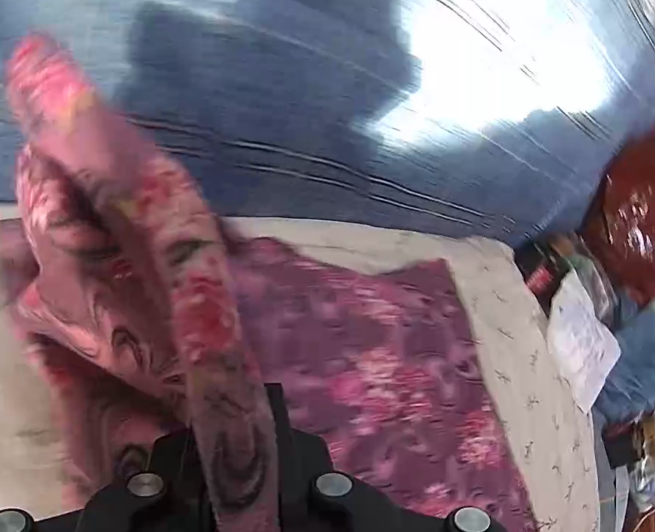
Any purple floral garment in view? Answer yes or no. yes
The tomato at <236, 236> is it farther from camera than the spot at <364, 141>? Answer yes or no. I can't answer that: there isn't a tomato in the photo.
